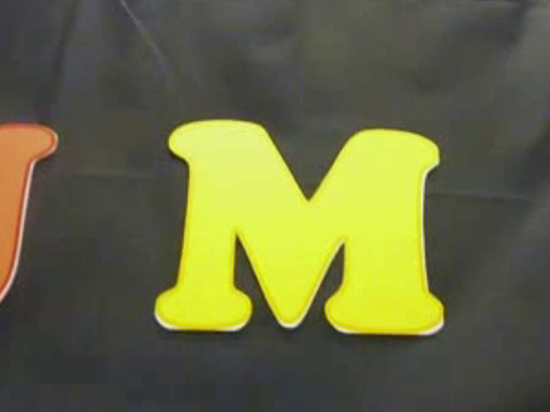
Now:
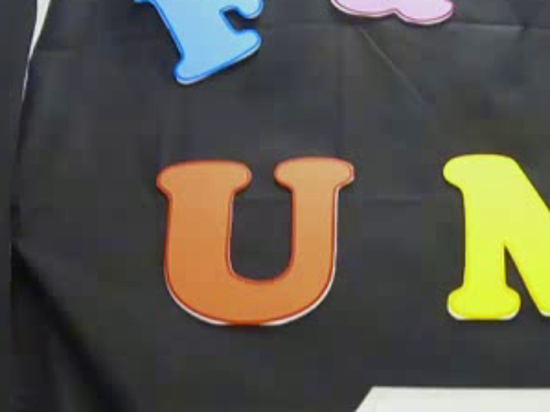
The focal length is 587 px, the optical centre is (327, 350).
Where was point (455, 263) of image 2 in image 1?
[170, 257]
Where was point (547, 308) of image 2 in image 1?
[288, 317]
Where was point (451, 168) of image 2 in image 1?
[179, 136]
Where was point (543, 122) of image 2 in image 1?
[310, 83]
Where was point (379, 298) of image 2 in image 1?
[75, 300]
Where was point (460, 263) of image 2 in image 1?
[177, 257]
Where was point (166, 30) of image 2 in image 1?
out of view
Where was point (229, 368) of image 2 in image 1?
out of view
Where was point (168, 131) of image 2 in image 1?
out of view
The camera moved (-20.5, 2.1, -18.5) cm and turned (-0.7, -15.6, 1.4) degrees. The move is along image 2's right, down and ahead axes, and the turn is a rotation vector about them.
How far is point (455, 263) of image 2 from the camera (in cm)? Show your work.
In image 1: (170, 257)
Lens distortion: too large to triangulate
Estimated depth ≈ 86.8 cm
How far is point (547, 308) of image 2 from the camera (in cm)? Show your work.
In image 1: (288, 317)
Lens distortion: too large to triangulate
Estimated depth ≈ 85.0 cm
